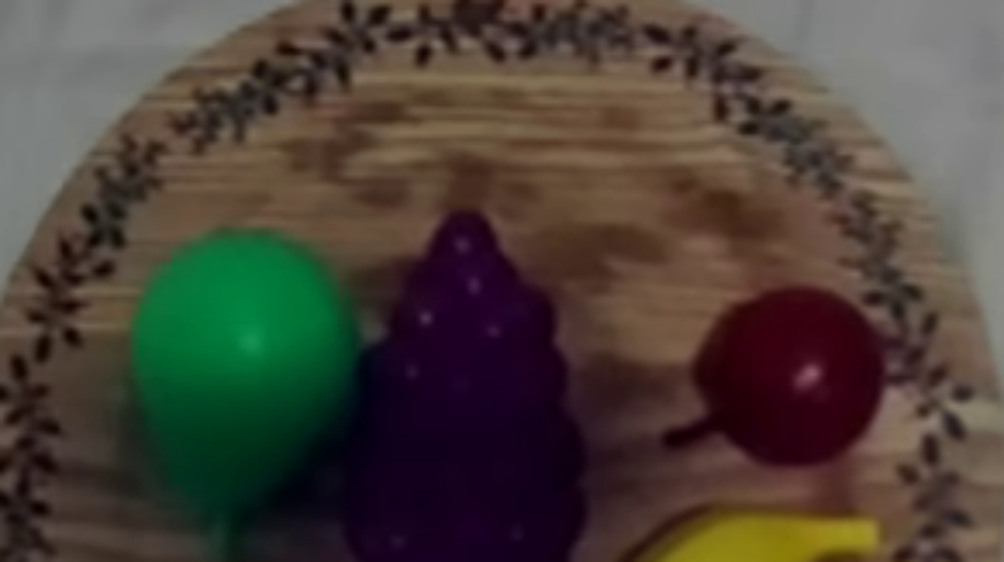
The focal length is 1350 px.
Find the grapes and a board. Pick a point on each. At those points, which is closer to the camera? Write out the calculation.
Grapes: at (464, 460), depth: about 33.7 cm
Board: at (560, 39), depth: about 38.4 cm
Depths: 33.7 < 38.4
Closer to the camera: grapes
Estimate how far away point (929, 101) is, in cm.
37.9
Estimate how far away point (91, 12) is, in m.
0.420
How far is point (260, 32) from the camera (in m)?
0.398
